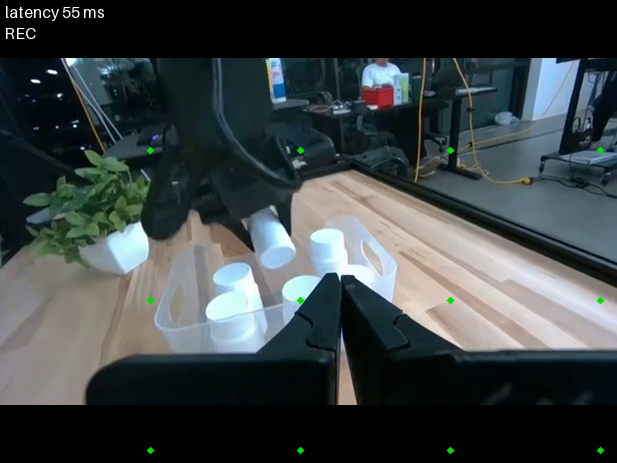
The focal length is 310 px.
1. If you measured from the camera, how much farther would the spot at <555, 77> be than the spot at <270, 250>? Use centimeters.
356 centimeters
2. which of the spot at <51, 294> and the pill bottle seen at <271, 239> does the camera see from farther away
the spot at <51, 294>
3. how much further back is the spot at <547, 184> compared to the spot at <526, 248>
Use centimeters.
231 centimeters
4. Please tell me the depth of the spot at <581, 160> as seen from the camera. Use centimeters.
272 centimeters
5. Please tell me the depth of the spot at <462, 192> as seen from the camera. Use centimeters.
279 centimeters
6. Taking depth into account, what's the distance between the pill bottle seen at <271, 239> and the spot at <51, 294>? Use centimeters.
36 centimeters
